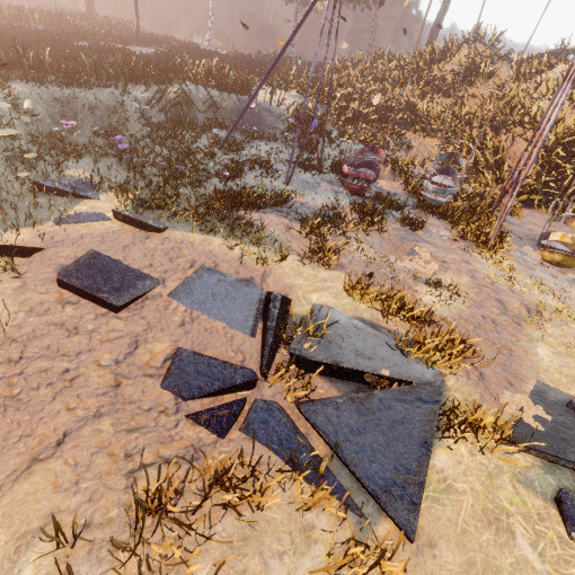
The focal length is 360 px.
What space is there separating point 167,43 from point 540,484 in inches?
1533

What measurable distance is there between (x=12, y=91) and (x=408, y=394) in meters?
14.4

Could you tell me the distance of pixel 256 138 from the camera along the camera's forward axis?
15.3 meters

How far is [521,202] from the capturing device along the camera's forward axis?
13855 mm

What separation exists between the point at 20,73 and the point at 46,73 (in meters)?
1.66

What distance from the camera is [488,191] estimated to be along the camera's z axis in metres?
13.8

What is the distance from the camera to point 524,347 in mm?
6369

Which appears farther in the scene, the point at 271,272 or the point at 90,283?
the point at 271,272

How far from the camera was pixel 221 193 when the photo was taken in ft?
29.9

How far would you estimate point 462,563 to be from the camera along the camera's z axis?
3.39 metres

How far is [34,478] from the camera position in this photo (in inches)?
125

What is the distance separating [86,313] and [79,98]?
35.4 feet

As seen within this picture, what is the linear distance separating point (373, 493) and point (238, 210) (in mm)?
7225

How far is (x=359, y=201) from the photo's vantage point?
11.7 meters

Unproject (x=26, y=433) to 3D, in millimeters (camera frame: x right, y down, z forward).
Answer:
(-2747, 1541, 3715)

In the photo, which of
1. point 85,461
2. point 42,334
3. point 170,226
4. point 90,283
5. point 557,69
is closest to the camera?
point 85,461

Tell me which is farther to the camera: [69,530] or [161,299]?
[161,299]

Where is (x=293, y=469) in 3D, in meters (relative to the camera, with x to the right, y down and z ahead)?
(0.06, 1.90, 3.66)

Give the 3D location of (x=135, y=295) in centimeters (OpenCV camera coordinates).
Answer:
(-246, 15, 584)

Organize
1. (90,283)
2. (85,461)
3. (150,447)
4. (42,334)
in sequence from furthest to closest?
1. (90,283)
2. (42,334)
3. (150,447)
4. (85,461)

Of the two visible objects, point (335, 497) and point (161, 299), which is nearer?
point (335, 497)

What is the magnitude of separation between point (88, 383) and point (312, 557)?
3.22m

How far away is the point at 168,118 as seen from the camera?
51.0 ft
